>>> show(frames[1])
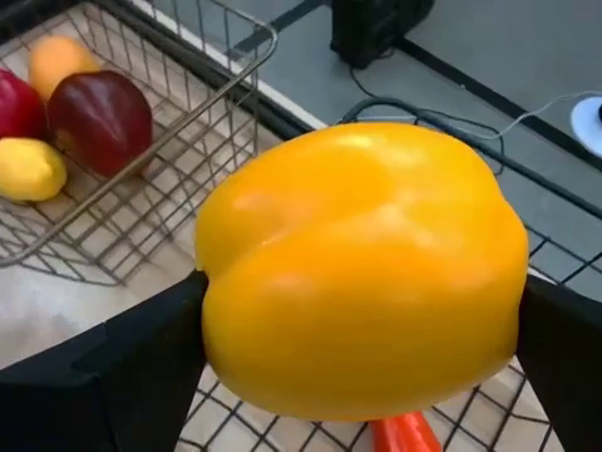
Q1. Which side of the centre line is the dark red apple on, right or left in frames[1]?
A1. Left.

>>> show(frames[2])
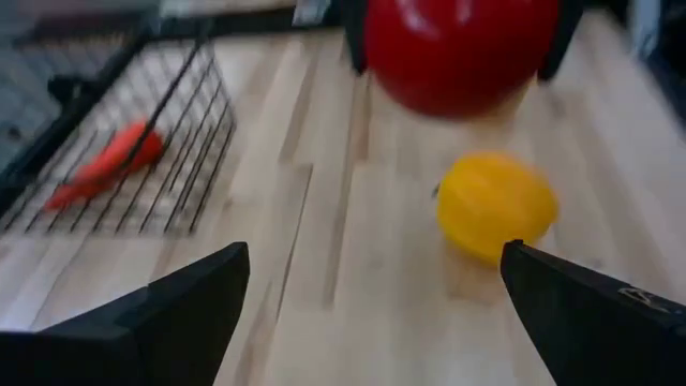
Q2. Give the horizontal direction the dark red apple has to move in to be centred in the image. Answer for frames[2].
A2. Left.

